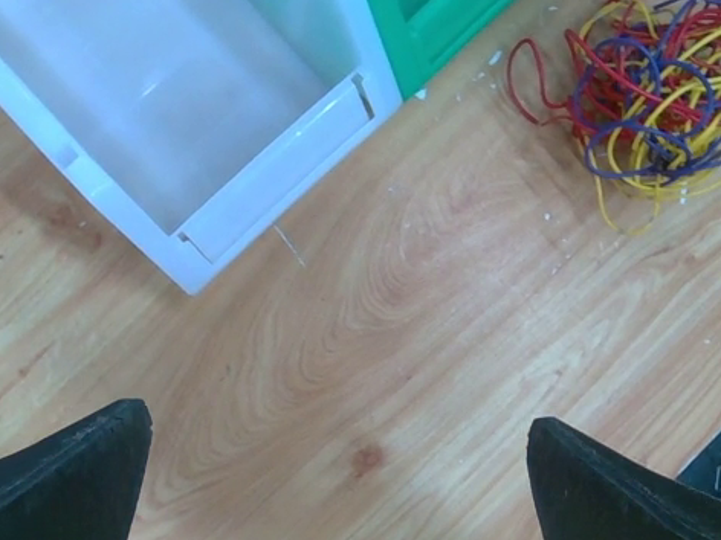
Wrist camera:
> Which way should the end effector shift to line up with the white plastic bin near (138, 104), left or right?
(A) left (B) right
A
> How far forward is the white plastic bin near (138, 104), measured from the fingertips along where the gripper points?
(A) 183 millimetres (B) 980 millimetres (C) 560 millimetres (D) 320 millimetres
A
